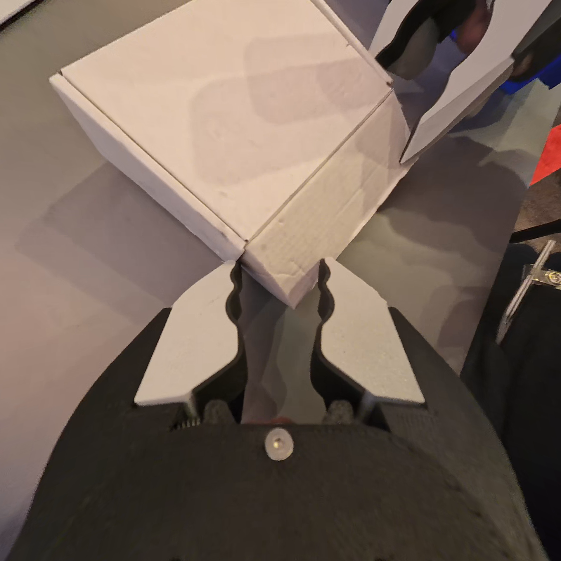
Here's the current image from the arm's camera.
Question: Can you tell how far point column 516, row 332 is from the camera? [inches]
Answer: about 8.1 inches

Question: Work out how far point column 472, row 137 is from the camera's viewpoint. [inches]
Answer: about 9.7 inches

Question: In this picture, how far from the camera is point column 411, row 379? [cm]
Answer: about 6.5 centimetres

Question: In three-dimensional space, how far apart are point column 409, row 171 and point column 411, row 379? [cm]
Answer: about 21.6 centimetres

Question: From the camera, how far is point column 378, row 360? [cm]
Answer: about 7.0 centimetres

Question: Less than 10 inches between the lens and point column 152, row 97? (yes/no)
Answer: yes

